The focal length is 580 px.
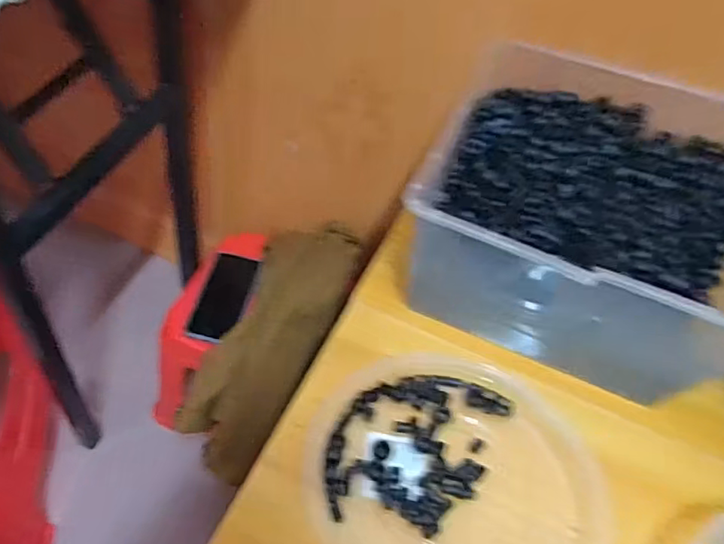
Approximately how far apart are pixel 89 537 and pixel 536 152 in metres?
0.850

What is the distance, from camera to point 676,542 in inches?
19.05

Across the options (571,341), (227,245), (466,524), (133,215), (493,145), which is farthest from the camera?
(133,215)

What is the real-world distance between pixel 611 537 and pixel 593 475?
5.0 centimetres

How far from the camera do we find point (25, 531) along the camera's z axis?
29.36 inches

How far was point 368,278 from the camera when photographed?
610 millimetres

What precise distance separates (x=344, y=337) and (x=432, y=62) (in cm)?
38.0

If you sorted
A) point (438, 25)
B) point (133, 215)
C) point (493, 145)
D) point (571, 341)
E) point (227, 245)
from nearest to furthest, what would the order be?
1. point (571, 341)
2. point (493, 145)
3. point (438, 25)
4. point (227, 245)
5. point (133, 215)

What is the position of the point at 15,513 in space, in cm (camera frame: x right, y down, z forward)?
(-50.2, 35.1, 72.4)

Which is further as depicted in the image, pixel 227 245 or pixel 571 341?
pixel 227 245

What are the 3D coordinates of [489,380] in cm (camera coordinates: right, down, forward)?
(11.0, 10.3, 55.2)

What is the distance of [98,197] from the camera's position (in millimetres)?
1095

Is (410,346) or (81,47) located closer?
(410,346)

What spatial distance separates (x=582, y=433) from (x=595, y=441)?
12mm

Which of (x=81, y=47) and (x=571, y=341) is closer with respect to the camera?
(x=571, y=341)

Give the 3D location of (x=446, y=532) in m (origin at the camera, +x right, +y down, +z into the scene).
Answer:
(0.062, 0.203, 0.449)

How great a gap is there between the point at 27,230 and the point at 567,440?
1.891 ft

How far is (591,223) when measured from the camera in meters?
0.595

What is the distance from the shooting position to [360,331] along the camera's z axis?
1.833 feet

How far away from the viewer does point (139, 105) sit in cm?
70.8

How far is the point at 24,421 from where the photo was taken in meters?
0.784

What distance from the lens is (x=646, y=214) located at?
62.6 cm

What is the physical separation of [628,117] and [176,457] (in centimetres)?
82.6
